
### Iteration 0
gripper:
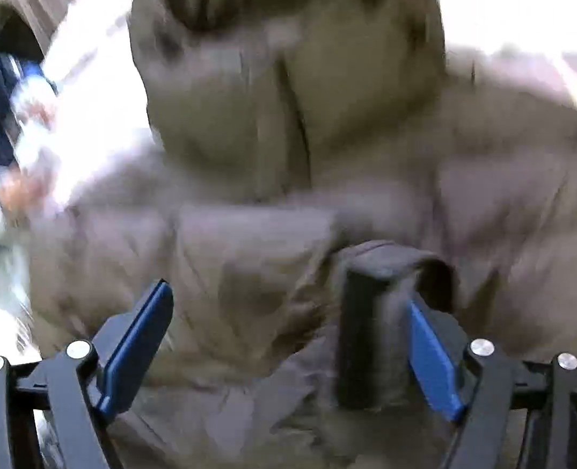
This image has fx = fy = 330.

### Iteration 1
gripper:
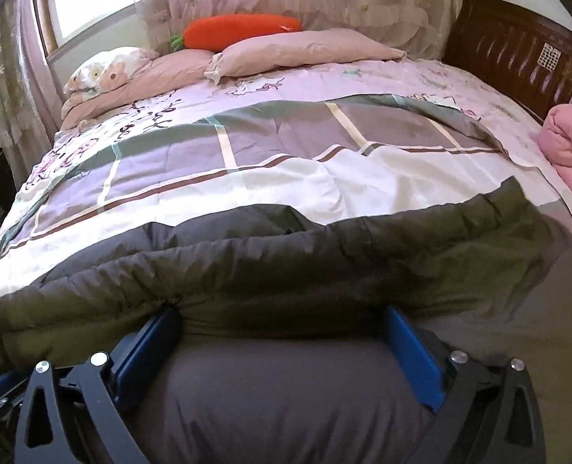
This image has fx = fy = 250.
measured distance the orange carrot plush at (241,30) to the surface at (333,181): 84.9 cm
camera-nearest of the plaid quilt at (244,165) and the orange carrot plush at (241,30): the plaid quilt
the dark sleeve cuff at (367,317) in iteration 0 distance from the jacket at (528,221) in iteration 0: 10.9 cm
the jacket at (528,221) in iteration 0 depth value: 14.5 cm
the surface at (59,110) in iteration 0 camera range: 45.2 cm
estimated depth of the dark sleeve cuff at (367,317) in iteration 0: 12.3 cm
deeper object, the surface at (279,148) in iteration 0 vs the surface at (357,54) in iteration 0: the surface at (279,148) in iteration 0
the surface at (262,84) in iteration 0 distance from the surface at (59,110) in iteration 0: 47.2 cm
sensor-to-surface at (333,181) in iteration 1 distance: 26.4 cm
